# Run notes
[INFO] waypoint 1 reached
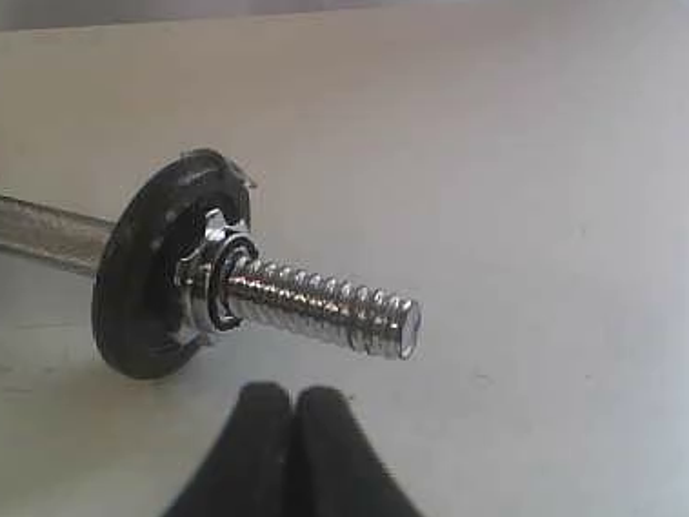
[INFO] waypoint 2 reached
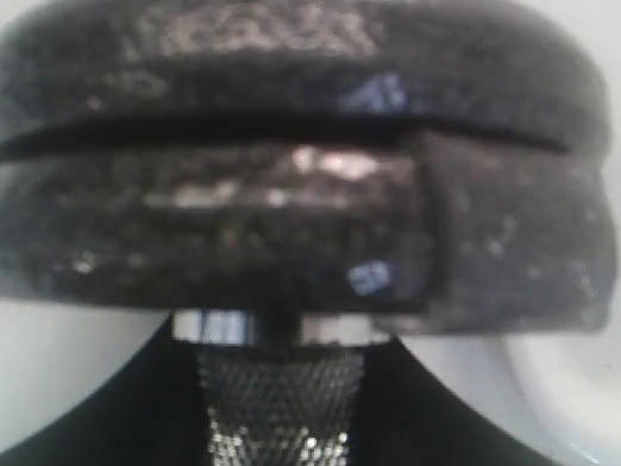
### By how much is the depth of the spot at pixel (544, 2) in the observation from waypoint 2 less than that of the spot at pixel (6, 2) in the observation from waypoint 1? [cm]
54.9 cm

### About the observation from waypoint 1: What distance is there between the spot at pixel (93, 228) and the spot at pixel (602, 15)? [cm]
roughly 43.7 cm

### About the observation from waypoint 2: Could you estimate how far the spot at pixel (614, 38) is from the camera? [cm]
roughly 16.7 cm

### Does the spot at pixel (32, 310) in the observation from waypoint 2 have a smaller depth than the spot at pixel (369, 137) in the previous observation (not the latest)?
yes

